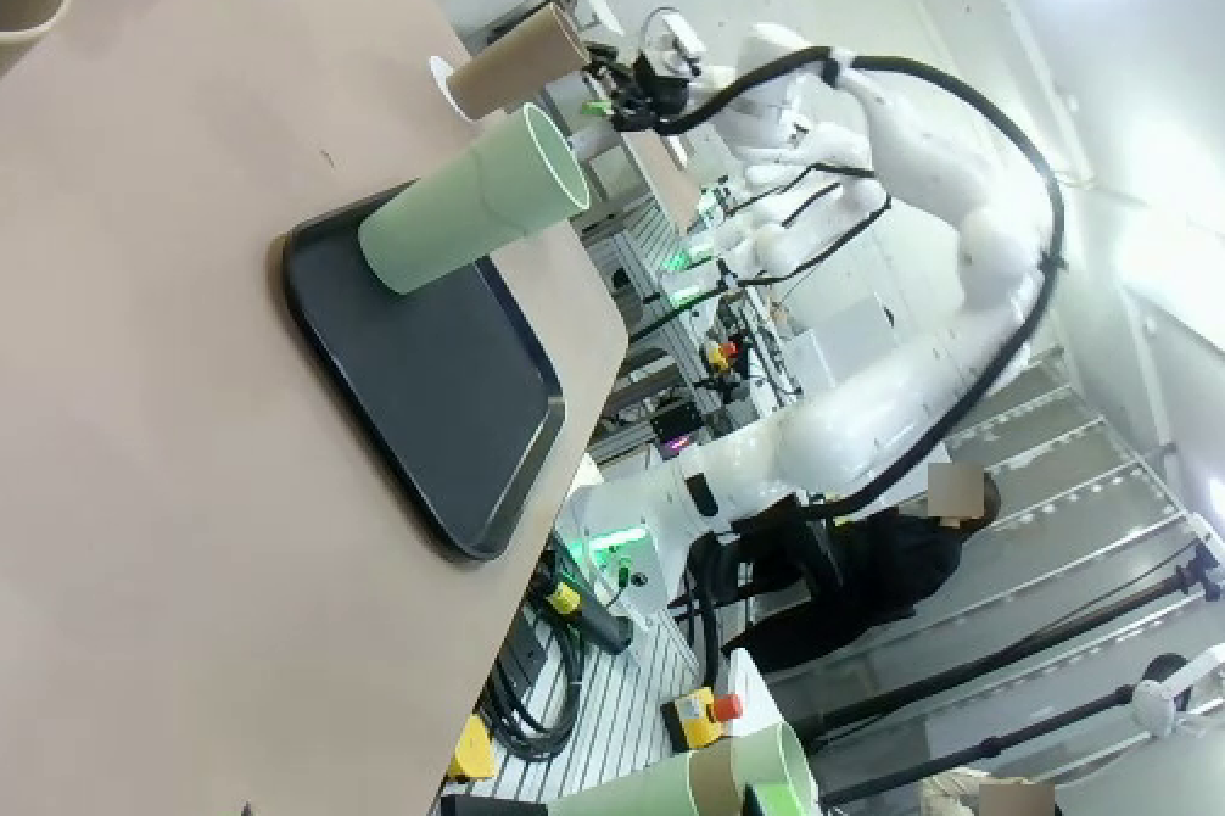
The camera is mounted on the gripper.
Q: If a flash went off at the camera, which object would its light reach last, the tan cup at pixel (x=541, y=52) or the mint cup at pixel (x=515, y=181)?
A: the tan cup
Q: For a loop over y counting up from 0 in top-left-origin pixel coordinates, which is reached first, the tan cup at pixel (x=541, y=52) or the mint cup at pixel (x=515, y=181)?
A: the tan cup
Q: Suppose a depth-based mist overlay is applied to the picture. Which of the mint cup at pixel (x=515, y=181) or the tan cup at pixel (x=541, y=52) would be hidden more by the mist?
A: the tan cup
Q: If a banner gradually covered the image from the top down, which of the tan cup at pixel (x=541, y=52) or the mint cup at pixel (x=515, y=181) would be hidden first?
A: the tan cup
